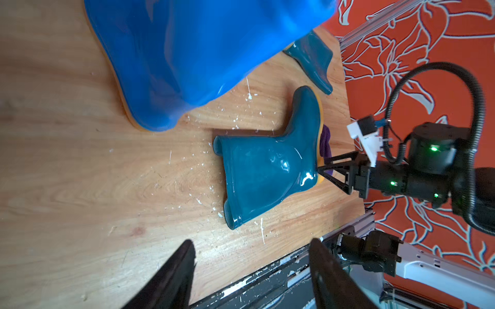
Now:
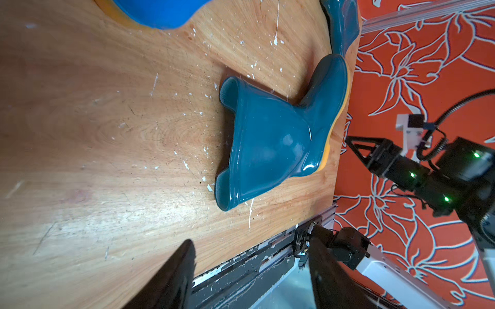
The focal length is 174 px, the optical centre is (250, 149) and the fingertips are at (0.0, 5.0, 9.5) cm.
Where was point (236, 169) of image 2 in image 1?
[234, 196]
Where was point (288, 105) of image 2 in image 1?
[269, 138]
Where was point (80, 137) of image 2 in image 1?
[136, 197]
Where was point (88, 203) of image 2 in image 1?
[144, 235]
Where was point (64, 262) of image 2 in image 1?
[135, 272]
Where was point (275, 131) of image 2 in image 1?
[261, 161]
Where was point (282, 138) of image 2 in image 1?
[269, 164]
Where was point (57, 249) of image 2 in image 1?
[131, 264]
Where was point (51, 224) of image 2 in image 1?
[128, 249]
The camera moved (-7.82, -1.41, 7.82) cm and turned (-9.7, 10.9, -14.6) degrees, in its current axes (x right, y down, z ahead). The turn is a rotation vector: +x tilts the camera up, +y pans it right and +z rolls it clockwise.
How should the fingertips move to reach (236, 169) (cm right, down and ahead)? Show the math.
In image 1: (234, 196)
Lens distortion: small
With the camera's turn undone = (234, 196) rotated by (9.7, -10.9, 14.6) degrees = (193, 157)
Disparity in x = 193 - 236 = -43 px
Pixels from centre = 193 - 250 = -57 px
Depth = (focal length × move right - pixels from centre × move ahead) / disparity = (174 × (-7.82) - (-57) × 7.82) / (-43) = (-1360.68 - (-445.74)) / (-43) = -914.94 / (-43) = 21.3 cm
Right of the camera = (x - centre x) × depth / focal length = (236 - 250) × 21.3 / 174 = -1.7 cm
Down from the camera = (y - centre y) × depth / focal length = (169 - 149) × 21.3 / 174 = 2.4 cm
Offset = (right, down, depth) - fingertips = (-1.7, 2.4, 21.3) - (0.0, 5.0, 9.5) = (-1.7, -2.6, 11.8) cm
Between the fingers? no
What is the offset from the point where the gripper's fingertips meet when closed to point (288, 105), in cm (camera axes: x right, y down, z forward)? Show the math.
In image 1: (269, 138)
Lens distortion: small
With the camera's turn undone = (269, 138) rotated by (9.7, -10.9, 14.6) degrees = (242, 109)
Disparity in x = 242 - 288 = -46 px
Pixels from centre = 242 - 250 = -8 px
Depth = (focal length × move right - pixels from centre × move ahead) / disparity = (174 × (-7.82) - (-8) × 7.82) / (-46) = (-1360.68 - (-62.56)) / (-46) = -1298.12 / (-46) = 28.2 cm
Right of the camera ≈ 6.3 cm
Down from the camera ≈ -6.6 cm
Offset = (right, down, depth) - fingertips = (6.3, -6.6, 28.2) - (0.0, 5.0, 9.5) = (6.3, -11.6, 18.7) cm
Between the fingers? no
